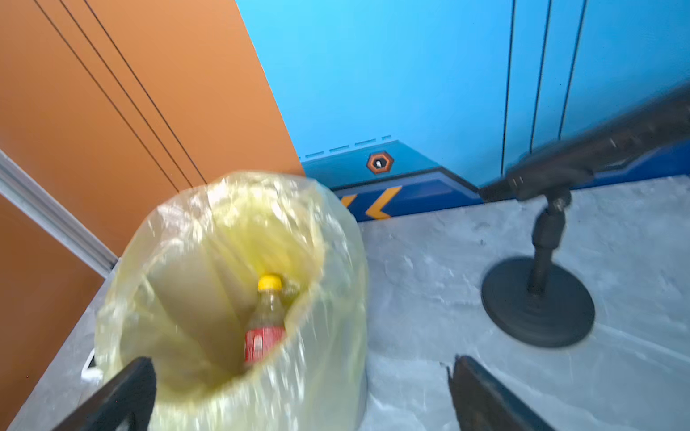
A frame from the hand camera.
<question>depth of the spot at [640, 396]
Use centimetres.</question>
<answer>35.4cm</answer>
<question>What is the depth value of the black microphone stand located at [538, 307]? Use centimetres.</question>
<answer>41.0cm</answer>
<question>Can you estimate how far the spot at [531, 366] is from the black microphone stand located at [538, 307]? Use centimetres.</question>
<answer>6.5cm</answer>
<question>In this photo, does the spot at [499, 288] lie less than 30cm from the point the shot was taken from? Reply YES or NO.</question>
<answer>NO</answer>
